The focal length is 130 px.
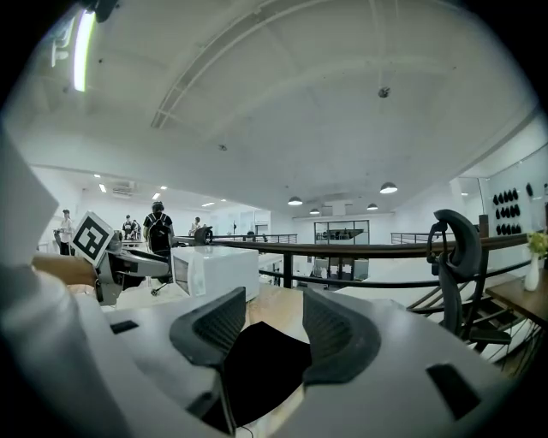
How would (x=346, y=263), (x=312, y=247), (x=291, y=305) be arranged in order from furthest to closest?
(x=346, y=263)
(x=312, y=247)
(x=291, y=305)

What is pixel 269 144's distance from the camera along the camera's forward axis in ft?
9.769

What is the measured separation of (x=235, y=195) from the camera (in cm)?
399.0

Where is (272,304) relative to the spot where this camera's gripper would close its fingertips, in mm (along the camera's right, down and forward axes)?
(-1, 319, 451)

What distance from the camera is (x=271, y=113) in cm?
213.9

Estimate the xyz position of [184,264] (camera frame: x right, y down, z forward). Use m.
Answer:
(-0.399, 0.175, 0.496)

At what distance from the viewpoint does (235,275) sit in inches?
19.80

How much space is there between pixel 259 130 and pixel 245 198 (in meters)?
2.310

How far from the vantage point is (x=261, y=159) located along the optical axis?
3.519 meters

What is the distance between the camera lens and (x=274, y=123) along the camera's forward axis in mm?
2390

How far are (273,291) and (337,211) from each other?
5.921m

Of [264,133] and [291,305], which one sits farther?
[264,133]

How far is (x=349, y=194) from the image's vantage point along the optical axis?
546.4cm

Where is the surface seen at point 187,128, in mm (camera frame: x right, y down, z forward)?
(-1733, -1925, 1930)

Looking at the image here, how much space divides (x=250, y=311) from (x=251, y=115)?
306.3cm

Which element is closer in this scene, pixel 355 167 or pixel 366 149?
pixel 366 149

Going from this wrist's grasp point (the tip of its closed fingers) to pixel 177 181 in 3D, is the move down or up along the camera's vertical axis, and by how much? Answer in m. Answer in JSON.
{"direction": "up", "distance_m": 1.078}

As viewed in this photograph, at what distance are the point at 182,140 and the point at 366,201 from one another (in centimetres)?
698.1

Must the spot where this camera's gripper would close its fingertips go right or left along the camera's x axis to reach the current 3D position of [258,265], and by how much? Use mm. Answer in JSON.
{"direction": "left", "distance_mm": 74}

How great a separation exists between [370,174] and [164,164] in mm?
5889

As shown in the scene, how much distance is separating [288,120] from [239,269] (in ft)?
9.961

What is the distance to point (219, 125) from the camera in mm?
2174

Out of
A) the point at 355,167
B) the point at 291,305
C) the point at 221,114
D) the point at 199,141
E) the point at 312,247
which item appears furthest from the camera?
the point at 355,167

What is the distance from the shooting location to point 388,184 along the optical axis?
2.729m

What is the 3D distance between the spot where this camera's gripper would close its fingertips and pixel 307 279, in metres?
0.787

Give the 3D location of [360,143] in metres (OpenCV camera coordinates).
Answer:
(2.176, -2.088, 2.611)

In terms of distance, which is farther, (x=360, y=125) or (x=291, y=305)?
(x=360, y=125)
